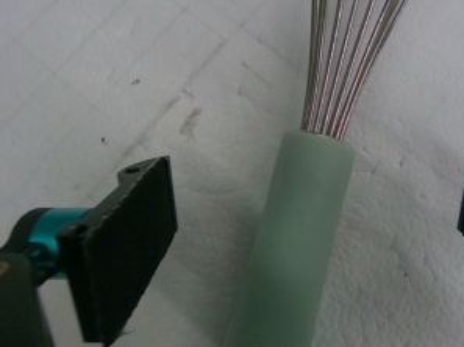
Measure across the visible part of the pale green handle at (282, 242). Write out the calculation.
True size ≈ 2.1 cm
Endpoints: (257, 236), (328, 254)
Size in the image = √((328 - 257)² + (254 - 236)²) = 73 px
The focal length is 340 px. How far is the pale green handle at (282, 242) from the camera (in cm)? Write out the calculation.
Distance = focal length × true size / size in the image = 340 × 2.1 / 73 = 9.8 cm
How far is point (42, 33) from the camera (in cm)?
12.1
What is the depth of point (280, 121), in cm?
11.9
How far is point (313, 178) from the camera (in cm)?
9.9
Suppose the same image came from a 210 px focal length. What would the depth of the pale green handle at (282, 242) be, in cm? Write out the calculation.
Distance = focal length × true size / size in the image = 210 × 2.1 / 73 = 6.0 cm
